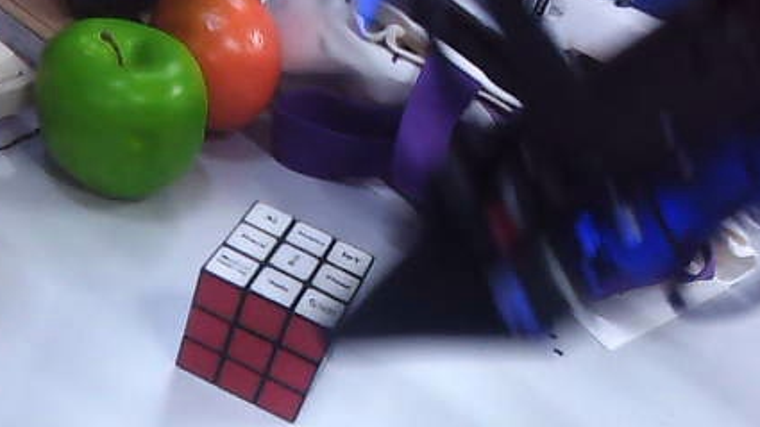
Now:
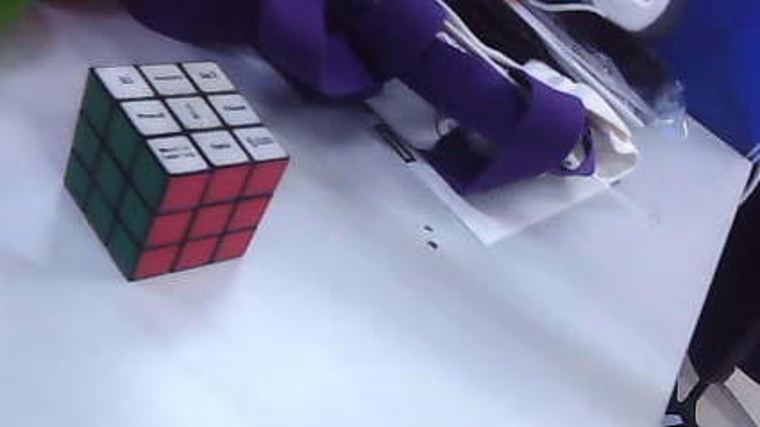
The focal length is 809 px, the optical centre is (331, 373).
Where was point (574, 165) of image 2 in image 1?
[696, 271]
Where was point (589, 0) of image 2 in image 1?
hidden
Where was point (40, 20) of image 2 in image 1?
[200, 171]
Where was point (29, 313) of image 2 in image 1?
out of view
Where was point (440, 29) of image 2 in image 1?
hidden
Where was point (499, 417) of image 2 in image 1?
out of view
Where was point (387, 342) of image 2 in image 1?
out of view
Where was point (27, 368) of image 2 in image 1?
out of view
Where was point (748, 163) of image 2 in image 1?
out of view
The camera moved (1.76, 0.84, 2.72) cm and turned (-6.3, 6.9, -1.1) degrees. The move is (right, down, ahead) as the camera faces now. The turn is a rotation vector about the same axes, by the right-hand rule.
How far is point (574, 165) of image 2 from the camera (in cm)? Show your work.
Match in image 1: (696, 271)
Lens distortion: small
Corrected for the turn = (696, 271) rotated by (6.3, -6.9, 1.1) degrees = (593, 192)
Shift in y = 192 − 165 = 27 px
Pixels from centre = 192 − 373 = -181 px
Depth = (focal length × move down − pixels from centre × move ahead) / shift = (809 × 0.84 − (-181) × 2.72) / 27 = (679.56 − (-492.32)) / 27 = 1171.88 / 27 = 43.4 cm
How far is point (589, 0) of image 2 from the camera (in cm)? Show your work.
Match in image 1: hidden, so can't triangulate
Estimated depth ≈ 50.8 cm
